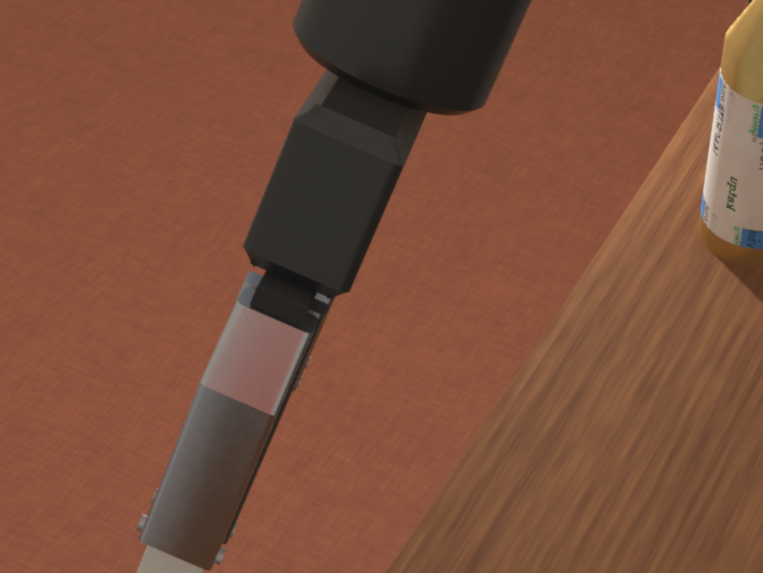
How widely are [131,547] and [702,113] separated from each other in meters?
1.030

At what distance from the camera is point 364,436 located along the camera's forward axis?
2202 mm

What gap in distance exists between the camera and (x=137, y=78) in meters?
2.764

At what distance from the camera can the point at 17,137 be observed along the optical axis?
265.5cm

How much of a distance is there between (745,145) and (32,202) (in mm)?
1604

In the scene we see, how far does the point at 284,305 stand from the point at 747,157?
0.698 metres

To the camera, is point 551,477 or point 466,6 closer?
point 466,6

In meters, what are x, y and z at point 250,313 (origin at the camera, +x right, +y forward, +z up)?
(-0.032, 0.455, -0.007)

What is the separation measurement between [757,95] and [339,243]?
2.194 feet

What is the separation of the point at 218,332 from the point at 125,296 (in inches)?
5.65

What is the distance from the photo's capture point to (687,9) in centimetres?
289.4

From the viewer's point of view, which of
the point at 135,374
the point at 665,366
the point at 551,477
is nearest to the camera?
the point at 551,477

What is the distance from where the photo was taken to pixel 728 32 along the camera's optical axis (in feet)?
3.577

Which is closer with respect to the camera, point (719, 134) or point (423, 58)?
point (423, 58)

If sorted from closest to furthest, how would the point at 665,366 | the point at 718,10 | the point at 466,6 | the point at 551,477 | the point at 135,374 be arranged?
the point at 466,6 < the point at 551,477 < the point at 665,366 < the point at 135,374 < the point at 718,10

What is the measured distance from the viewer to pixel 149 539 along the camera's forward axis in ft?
1.559

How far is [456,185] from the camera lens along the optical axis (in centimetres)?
256.5

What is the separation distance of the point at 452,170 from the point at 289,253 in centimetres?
214.2

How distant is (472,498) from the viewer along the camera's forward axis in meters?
1.011

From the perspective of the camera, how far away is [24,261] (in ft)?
8.031

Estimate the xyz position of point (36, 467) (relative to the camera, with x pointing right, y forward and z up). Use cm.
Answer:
(-40.7, 216.7, -21.3)

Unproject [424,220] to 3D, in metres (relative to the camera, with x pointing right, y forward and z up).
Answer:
(0.059, 2.507, 0.090)

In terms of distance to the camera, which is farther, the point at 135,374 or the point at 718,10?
the point at 718,10
